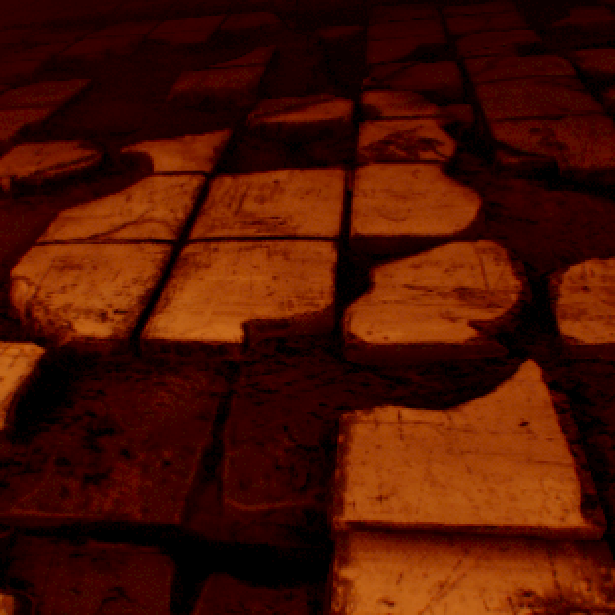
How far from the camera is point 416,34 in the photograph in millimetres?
4498

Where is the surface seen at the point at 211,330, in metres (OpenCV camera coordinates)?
(-0.27, 0.07, 1.76)

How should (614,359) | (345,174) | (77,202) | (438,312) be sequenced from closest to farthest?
(614,359) < (438,312) < (345,174) < (77,202)

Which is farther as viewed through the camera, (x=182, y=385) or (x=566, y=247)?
(x=566, y=247)

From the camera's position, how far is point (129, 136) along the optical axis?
3.35m

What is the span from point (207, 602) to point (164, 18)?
534 cm

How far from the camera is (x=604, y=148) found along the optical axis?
2.64 metres

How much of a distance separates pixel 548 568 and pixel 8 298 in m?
1.87

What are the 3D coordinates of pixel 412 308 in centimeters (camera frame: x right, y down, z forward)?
(29, 1, 179)

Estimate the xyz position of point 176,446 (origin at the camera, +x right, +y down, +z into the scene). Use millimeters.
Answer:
(-321, 342, 1503)

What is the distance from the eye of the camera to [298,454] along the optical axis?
1.47m

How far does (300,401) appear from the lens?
1601 mm

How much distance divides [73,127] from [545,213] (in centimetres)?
255

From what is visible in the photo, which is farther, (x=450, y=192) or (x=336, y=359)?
(x=450, y=192)

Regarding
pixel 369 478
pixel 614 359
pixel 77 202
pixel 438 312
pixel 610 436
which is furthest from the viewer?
pixel 77 202

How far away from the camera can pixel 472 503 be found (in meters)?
1.24

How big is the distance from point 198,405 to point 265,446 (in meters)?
0.24

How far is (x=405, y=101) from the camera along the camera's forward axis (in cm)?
322

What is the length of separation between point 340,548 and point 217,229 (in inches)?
51.3

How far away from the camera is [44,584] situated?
125 centimetres

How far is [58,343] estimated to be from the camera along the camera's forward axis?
181 centimetres

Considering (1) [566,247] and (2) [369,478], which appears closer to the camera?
(2) [369,478]

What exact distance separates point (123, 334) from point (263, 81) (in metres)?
2.47
